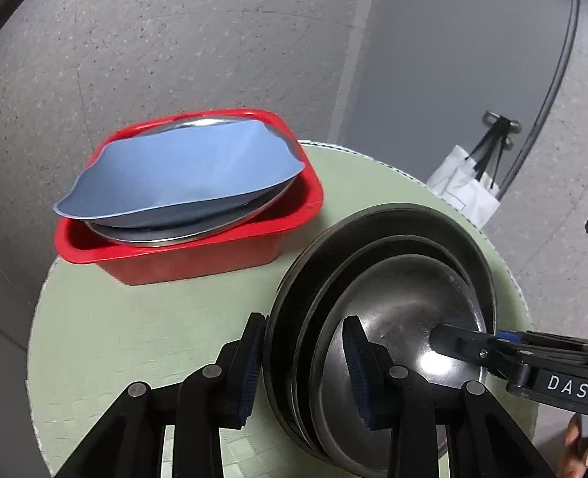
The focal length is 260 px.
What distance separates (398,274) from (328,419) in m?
0.095

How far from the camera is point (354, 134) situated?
1.076 metres

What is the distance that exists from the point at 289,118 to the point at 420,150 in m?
0.626

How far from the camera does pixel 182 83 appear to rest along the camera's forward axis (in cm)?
72.6

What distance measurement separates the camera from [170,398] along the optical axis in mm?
72

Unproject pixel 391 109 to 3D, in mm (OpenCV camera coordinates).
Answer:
(367, -506, 866)

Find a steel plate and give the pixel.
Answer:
[228,223]

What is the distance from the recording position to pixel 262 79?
906 mm

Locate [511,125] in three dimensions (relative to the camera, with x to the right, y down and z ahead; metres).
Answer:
(0.641, -0.356, 0.518)

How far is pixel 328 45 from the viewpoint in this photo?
92.7 cm

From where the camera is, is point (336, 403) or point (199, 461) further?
point (336, 403)

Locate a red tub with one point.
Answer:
(203, 252)

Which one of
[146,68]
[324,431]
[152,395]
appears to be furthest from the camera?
[146,68]

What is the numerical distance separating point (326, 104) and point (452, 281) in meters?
1.277

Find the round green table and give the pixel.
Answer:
(135,332)

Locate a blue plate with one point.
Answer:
[186, 172]

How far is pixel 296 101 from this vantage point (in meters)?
1.091

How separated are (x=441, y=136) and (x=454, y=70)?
24.7 centimetres

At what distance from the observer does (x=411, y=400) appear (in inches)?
2.49

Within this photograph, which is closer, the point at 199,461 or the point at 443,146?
the point at 199,461

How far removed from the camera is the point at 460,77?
0.583 meters
